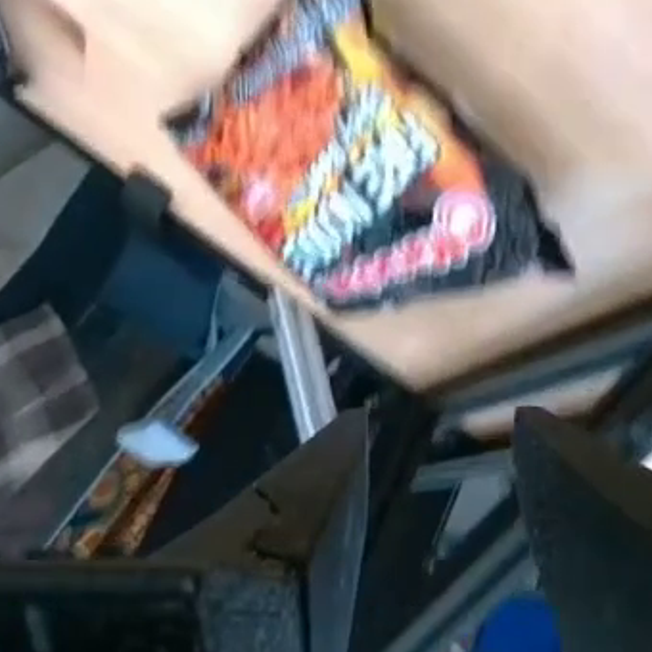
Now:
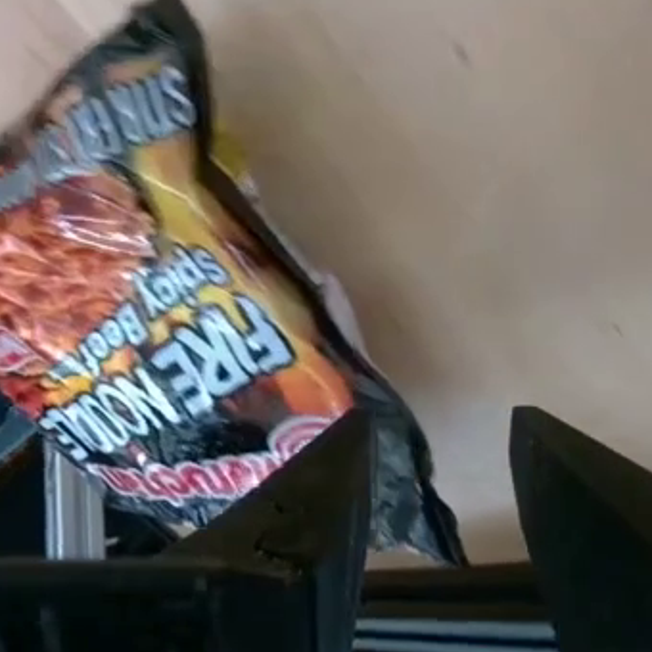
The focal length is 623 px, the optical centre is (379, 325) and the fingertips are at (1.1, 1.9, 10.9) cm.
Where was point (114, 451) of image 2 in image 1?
[332, 256]
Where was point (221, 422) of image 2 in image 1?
[400, 212]
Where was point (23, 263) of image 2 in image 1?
[269, 127]
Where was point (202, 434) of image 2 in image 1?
[389, 222]
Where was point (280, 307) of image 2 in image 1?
[426, 110]
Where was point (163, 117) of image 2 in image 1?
[346, 4]
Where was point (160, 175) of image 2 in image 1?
[348, 42]
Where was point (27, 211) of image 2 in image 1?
[270, 89]
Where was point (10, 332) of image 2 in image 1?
[261, 181]
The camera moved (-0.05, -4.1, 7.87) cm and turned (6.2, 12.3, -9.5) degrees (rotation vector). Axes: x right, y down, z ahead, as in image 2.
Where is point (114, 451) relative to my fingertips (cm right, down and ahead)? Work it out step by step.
Same point in image 1: (332, 256)
Lens distortion: small
Corrected for the turn = (332, 256) rotated by (-6.2, -12.3, 9.5) degrees = (201, 304)
Parallax in y = 304 - 451 = -147 px
Pixels from centre = 304 - 325 = -21 px
Depth = (focal length * move down - pixels from centre * move ahead) / parallax = (623 * (-4.1) - (-21) * 7.87) / (-147) = (-2554.3 - (-165.27)) / (-147) = -2389.03 / (-147) = 16.3 cm
Right of the camera = (x - centre x) * depth / focal length = (114 - 379) * 16.3 / 623 = -6.9 cm
Down from the camera = (y - centre y) * depth / focal length = (451 - 325) * 16.3 / 623 = 3.3 cm
Offset = (right, down, depth) - fingertips = (-6.9, 3.3, 16.3) - (1.1, 1.9, 10.9) = (-8.0, 1.4, 5.4) cm
Between the fingers? no
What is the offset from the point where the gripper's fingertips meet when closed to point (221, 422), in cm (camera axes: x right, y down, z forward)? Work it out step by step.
Same point in image 1: (400, 212)
Lens distortion: small
Corrected for the turn = (400, 212) rotated by (-6.2, -12.3, 9.5) degrees = (279, 273)
Parallax in y = 273 - 422 = -149 px
Pixels from centre = 273 - 325 = -52 px
Depth = (focal length * move down - pixels from centre * move ahead) / parallax = (623 * (-4.1) - (-52) * 7.87) / (-149) = (-2554.3 - (-409.24)) / (-149) = -2145.06 / (-149) = 14.4 cm
Right of the camera = (x - centre x) * depth / focal length = (221 - 379) * 14.4 / 623 = -3.7 cm
Down from the camera = (y - centre y) * depth / focal length = (422 - 325) * 14.4 / 623 = 2.2 cm
Offset = (right, down, depth) - fingertips = (-3.7, 2.2, 14.4) - (1.1, 1.9, 10.9) = (-4.8, 0.3, 3.5) cm
Between the fingers? no
